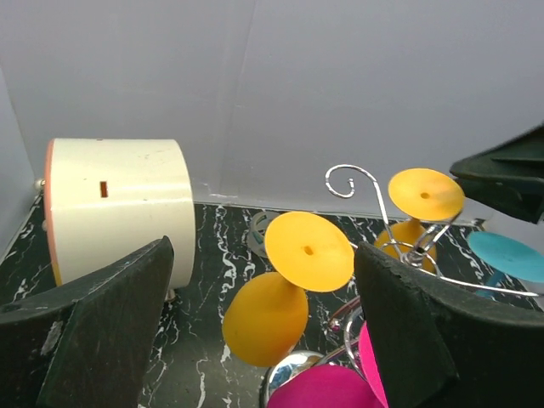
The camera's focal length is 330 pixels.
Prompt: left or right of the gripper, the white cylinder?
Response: Left.

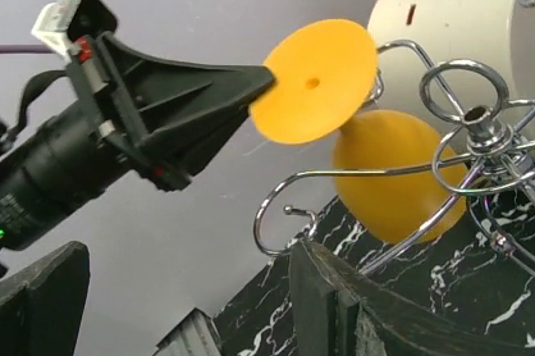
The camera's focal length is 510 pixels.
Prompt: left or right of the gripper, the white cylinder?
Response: Right.

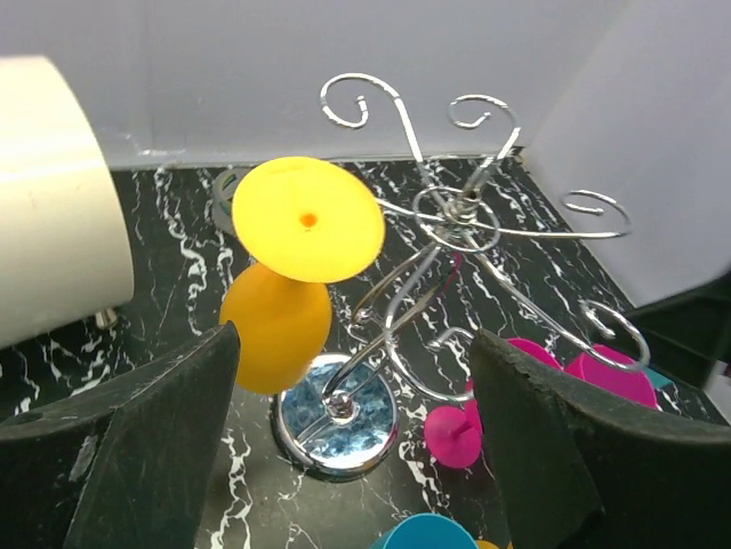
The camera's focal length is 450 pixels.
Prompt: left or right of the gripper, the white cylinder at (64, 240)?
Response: Left.

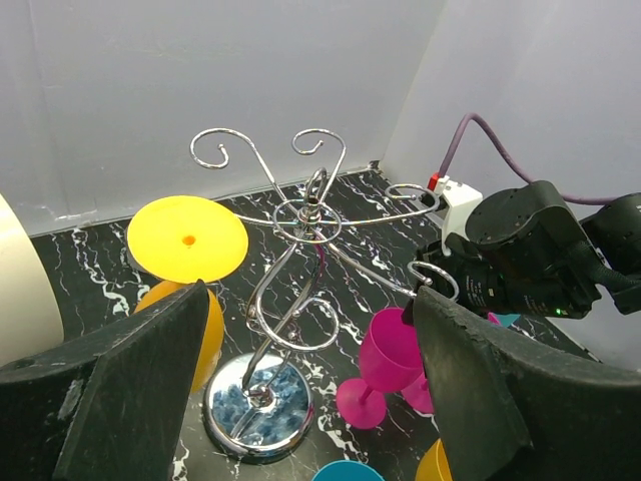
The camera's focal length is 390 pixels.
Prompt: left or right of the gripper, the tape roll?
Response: Left.

